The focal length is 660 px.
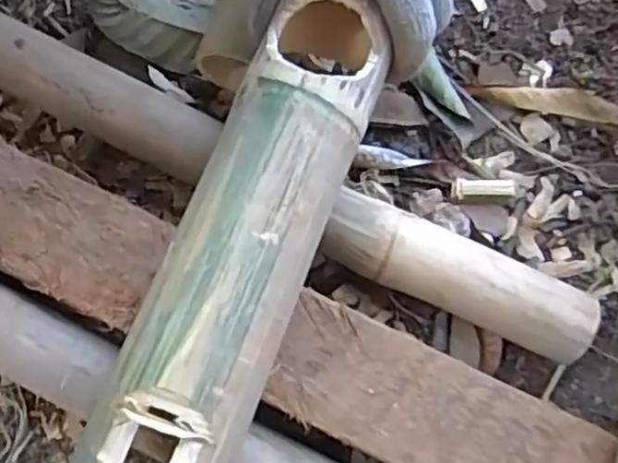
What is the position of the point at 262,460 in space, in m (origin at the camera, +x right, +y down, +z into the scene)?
(-0.026, 0.125, 0.368)

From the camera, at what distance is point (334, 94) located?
1.096 feet

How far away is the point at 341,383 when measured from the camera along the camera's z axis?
0.371 metres

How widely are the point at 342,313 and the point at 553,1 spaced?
0.299 metres

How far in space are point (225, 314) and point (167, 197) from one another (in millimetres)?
150

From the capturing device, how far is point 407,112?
18.27 inches

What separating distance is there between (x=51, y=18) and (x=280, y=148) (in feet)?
0.784

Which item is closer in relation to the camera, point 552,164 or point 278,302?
point 278,302

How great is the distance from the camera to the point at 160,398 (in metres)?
0.292

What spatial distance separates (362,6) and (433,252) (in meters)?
0.146

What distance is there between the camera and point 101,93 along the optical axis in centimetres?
39.4

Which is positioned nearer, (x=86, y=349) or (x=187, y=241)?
(x=187, y=241)

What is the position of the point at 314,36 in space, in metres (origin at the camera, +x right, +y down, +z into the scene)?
(0.003, -0.120, 0.401)

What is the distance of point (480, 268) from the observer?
398 millimetres

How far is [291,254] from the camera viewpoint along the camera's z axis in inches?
12.58

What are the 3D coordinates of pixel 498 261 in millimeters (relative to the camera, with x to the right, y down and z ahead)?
(111, 17, 404)

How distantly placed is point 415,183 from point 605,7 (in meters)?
0.203

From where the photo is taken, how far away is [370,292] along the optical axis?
1.446 feet

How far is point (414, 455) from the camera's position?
14.44 inches

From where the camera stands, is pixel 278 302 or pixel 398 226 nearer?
pixel 278 302

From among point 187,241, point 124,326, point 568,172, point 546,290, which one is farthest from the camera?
point 568,172

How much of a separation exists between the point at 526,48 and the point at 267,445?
33.1 centimetres

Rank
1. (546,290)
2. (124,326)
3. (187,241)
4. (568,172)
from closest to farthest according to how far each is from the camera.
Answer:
(187,241), (124,326), (546,290), (568,172)
